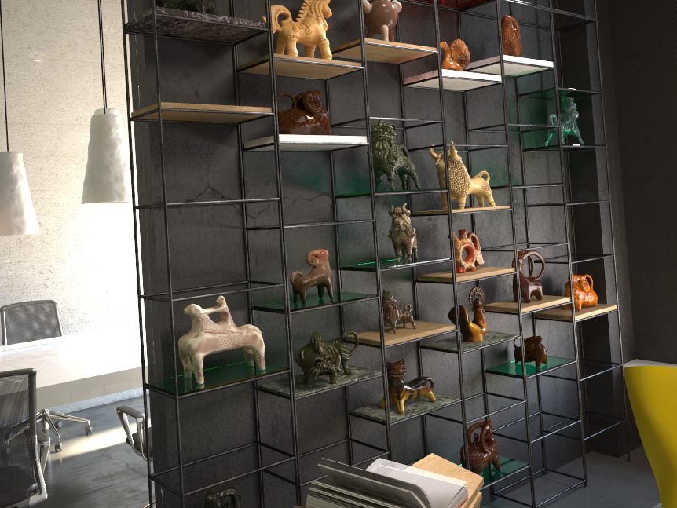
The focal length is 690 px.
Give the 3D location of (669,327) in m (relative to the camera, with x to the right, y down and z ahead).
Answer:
(2.08, 0.46, 4.47)

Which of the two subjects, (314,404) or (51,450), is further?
(314,404)

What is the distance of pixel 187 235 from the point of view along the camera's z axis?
9.07 feet

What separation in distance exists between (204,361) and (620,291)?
9.59 feet

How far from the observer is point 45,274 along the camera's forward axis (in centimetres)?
248

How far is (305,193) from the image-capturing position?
3.14 m

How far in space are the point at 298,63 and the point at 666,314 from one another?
3.01m

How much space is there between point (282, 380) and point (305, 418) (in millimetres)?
231

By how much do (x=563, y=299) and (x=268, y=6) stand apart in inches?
93.7

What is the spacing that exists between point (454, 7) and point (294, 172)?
148 cm

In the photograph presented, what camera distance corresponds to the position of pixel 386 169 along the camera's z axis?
3193mm

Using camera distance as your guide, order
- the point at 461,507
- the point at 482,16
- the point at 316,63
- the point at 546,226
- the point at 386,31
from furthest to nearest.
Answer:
the point at 546,226 → the point at 482,16 → the point at 386,31 → the point at 316,63 → the point at 461,507

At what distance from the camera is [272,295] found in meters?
3.03

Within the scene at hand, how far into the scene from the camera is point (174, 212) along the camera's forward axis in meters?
2.73

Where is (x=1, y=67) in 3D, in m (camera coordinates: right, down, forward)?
(-1.18, -0.65, 2.36)

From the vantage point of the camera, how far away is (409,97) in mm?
3570

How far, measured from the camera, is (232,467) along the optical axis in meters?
2.92

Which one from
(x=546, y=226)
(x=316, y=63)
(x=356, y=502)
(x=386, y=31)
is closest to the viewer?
(x=356, y=502)

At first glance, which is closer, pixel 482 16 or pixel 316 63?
pixel 316 63

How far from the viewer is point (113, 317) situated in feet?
8.68

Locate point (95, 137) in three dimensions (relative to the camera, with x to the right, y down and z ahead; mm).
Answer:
(-919, -441, 2579)

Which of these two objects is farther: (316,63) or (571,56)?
(571,56)

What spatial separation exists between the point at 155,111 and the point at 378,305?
50.4 inches
